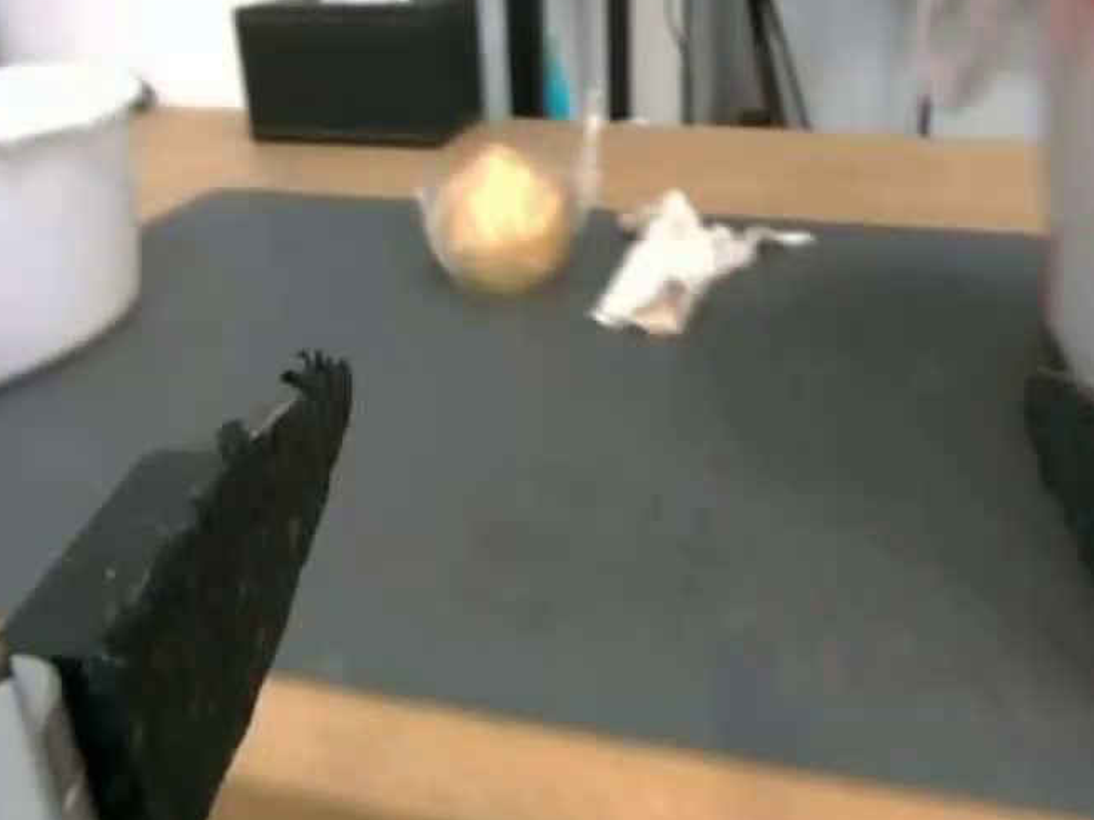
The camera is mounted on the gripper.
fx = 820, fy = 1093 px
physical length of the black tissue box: 22cm
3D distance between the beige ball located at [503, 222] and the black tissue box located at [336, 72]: 39cm
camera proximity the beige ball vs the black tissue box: The beige ball
